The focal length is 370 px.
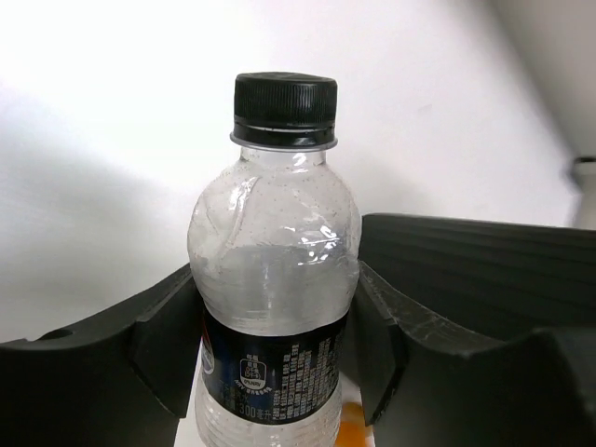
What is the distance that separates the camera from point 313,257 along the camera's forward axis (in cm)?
10.4

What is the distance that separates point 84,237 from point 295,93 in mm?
208

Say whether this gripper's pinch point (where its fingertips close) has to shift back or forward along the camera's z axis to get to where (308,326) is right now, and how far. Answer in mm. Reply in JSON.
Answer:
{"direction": "back", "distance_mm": 41}

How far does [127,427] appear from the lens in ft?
0.255

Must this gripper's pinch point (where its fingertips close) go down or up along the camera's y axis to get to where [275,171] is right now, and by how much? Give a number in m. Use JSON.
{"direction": "up", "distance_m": 0.032}

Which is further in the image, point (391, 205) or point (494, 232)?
point (391, 205)

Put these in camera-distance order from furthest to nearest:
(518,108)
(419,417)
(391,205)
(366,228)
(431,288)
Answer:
(518,108), (391,205), (366,228), (431,288), (419,417)

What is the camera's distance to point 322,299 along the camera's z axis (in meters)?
0.109

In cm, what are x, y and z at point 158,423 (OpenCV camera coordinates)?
(-3.4, 5.0, 9.2)

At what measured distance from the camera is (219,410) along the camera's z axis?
0.407 feet

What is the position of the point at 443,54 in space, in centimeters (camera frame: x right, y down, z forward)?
(18.1, -20.5, 43.0)

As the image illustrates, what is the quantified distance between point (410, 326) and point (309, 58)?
29.6 centimetres

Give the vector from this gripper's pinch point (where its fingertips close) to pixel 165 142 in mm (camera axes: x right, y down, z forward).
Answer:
(-85, -77, 114)

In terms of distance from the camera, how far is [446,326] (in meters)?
0.082

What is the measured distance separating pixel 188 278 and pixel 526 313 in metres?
0.203

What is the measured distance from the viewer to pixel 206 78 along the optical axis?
27.2 cm

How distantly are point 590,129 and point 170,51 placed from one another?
2.551 feet

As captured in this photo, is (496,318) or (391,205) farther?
(391,205)

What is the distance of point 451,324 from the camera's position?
8.2cm

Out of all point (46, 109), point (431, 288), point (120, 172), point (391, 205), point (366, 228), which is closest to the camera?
point (46, 109)

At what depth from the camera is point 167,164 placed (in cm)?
26.7

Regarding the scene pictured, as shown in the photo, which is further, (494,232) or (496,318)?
(494,232)

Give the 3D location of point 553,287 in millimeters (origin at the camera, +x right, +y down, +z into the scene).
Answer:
(159, 37, 219)

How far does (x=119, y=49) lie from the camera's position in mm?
235

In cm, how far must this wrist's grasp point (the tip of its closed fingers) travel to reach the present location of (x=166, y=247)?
15.6

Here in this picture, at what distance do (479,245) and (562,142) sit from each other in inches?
23.08

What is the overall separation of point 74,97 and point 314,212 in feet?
0.663
